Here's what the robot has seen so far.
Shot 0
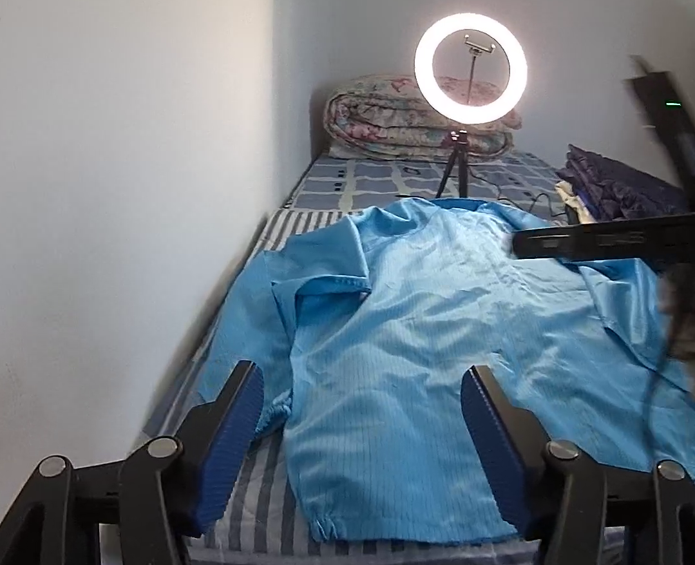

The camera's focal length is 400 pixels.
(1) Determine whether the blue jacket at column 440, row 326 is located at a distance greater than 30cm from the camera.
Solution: Yes
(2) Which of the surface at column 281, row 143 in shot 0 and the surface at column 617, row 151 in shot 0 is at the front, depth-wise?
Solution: surface at column 281, row 143 in shot 0
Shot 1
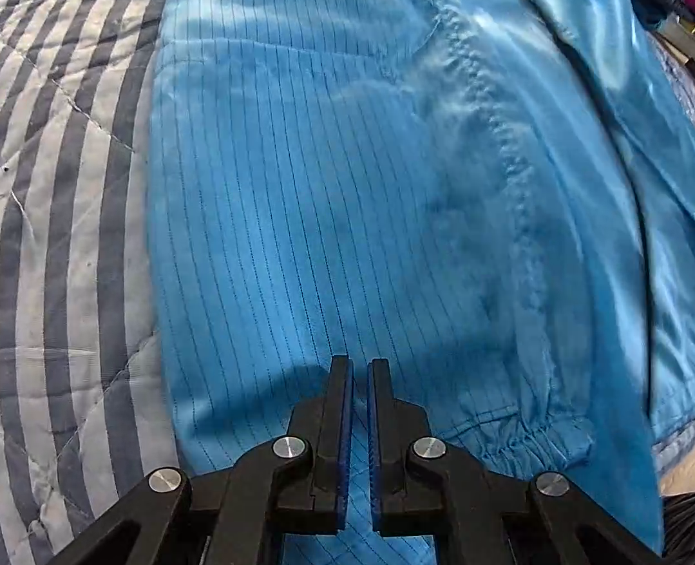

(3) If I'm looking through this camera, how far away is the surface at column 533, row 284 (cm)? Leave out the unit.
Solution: 15.2
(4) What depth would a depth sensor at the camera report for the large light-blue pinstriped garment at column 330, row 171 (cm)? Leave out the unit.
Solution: 14.1
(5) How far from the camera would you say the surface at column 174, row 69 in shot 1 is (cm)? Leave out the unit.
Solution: 13.4
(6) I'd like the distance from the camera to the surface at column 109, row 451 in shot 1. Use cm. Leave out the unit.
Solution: 10.4
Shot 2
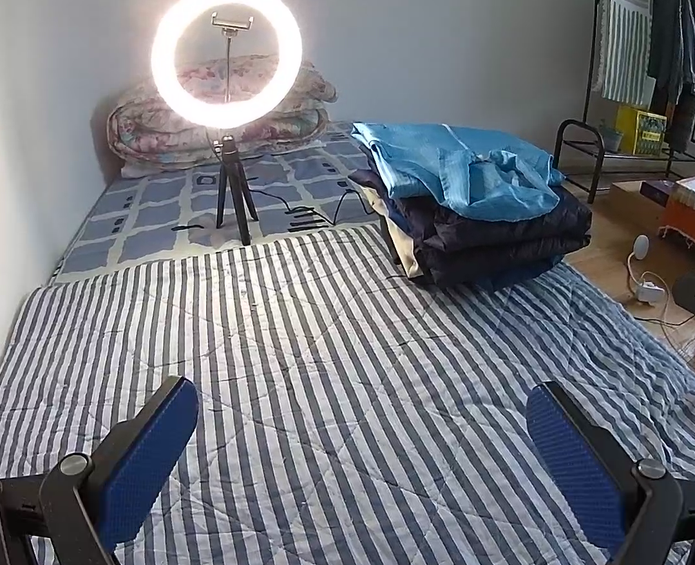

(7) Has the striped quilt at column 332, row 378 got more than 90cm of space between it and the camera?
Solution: No
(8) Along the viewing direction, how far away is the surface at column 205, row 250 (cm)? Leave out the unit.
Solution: 71.0
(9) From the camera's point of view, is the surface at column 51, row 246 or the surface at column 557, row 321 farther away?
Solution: surface at column 51, row 246
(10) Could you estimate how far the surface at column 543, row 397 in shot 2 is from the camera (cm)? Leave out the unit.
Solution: 10.3
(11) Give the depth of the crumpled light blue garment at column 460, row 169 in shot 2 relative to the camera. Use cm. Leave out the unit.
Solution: 52.6
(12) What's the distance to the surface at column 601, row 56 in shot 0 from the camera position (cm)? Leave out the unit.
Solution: 146.0
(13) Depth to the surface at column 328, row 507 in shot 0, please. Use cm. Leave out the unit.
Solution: 27.1
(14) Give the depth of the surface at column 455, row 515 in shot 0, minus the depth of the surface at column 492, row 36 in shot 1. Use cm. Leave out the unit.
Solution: 7.7
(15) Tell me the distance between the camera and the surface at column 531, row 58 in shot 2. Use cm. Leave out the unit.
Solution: 170.6
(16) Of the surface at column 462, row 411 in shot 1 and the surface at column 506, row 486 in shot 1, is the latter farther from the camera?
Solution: No
